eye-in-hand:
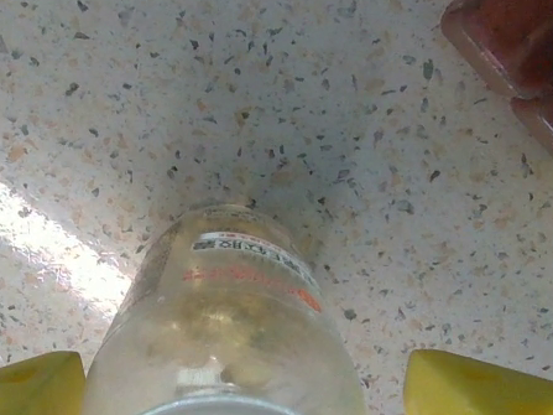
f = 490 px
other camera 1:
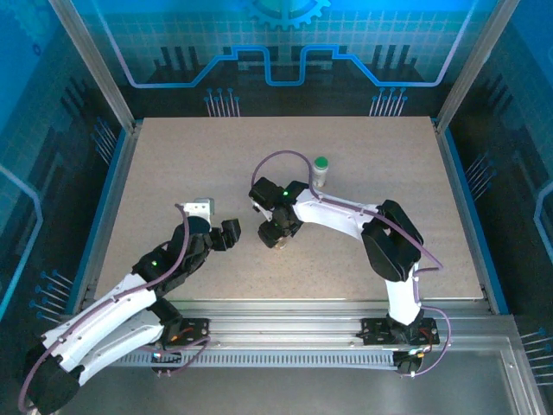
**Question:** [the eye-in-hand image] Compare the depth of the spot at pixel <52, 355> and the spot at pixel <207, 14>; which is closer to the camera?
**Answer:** spot at pixel <52, 355>

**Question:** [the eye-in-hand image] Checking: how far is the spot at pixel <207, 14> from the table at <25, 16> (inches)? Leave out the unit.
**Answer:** 1.9

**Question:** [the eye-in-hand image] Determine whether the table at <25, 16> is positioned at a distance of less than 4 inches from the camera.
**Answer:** no

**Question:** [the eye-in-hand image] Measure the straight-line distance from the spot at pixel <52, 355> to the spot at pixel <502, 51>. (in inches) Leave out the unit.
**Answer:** 4.5

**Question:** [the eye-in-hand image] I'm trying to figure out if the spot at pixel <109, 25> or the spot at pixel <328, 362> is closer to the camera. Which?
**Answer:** spot at pixel <328, 362>

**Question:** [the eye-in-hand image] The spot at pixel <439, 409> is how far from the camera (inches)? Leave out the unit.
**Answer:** 3.2

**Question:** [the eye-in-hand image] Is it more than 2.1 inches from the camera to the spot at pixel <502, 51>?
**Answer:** yes

